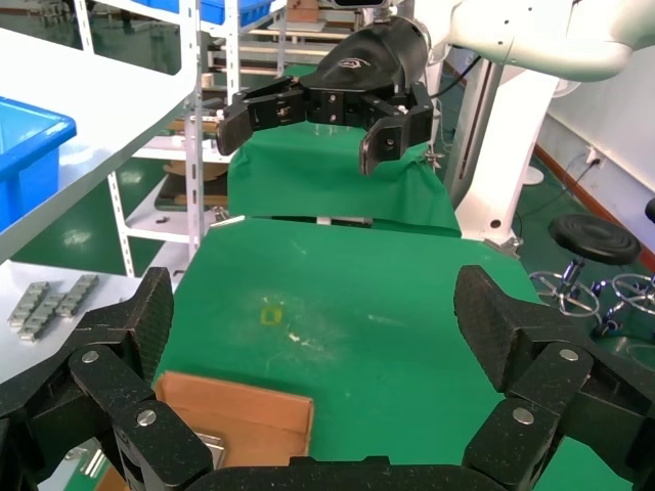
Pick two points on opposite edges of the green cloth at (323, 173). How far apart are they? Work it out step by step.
Real size ≈ 63.6 cm
Edges: (230, 164), (442, 185)
Size in the image = √((442 - 230)² + (185 - 164)²) = 213 px
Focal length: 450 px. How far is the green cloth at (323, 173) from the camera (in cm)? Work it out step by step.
Distance from the camera = focal length × real size / size in the image = 450 × 63.6 / 213 = 134.4 cm
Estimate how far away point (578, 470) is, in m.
0.49
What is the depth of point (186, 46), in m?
0.65
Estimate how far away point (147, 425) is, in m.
0.09
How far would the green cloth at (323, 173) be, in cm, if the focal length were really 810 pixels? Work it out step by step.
Distance from the camera = focal length × real size / size in the image = 810 × 63.6 / 213 = 241.9 cm
